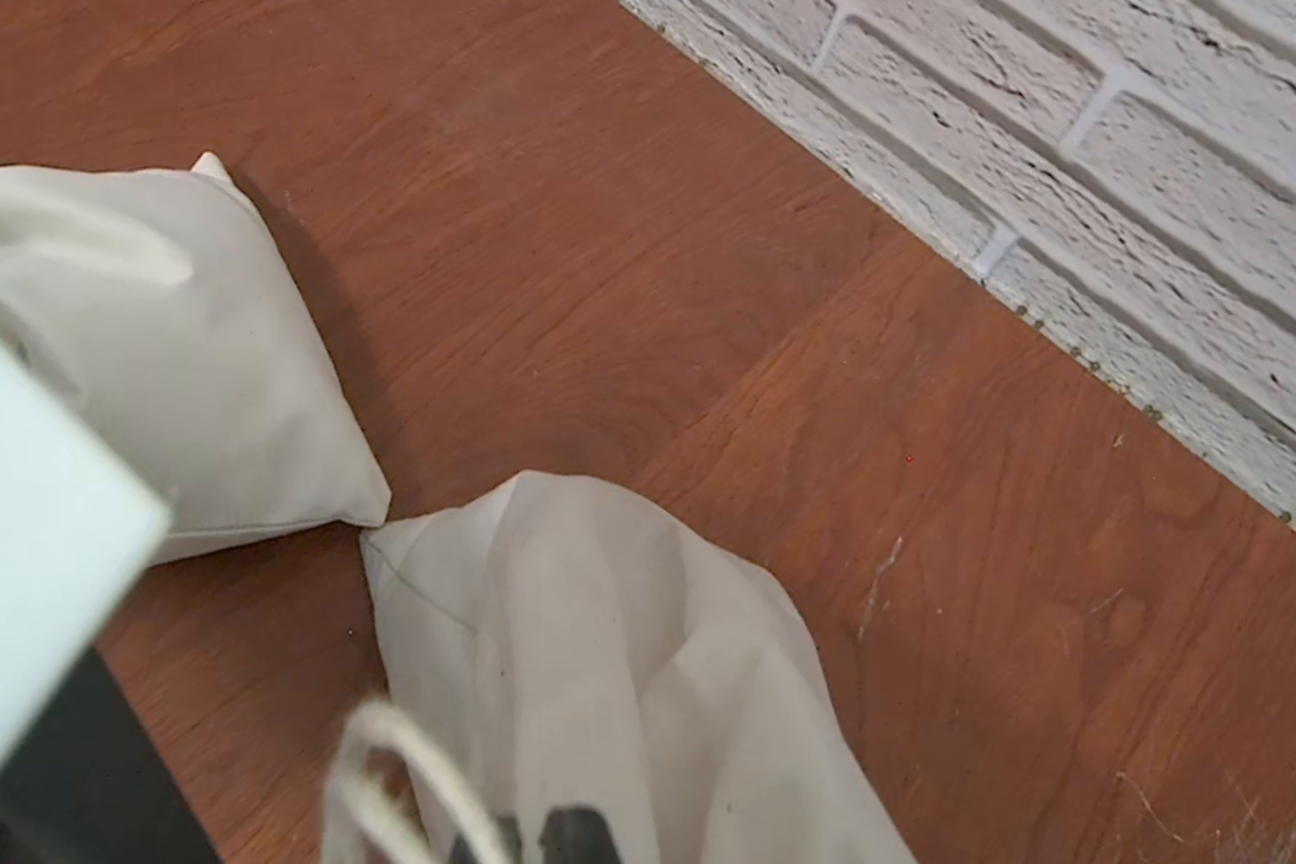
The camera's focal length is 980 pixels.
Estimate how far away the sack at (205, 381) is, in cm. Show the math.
Actual size ≈ 17.3 cm
Endpoints: (23, 166), (325, 523)
Size in the image = √((325 - 23)² + (523 - 166)²) = 468 px
Distance from the camera = focal length × actual size / size in the image = 980 × 17.3 / 468 = 36.2 cm
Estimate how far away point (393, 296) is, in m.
0.459
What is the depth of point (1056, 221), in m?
0.499
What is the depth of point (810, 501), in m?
0.426
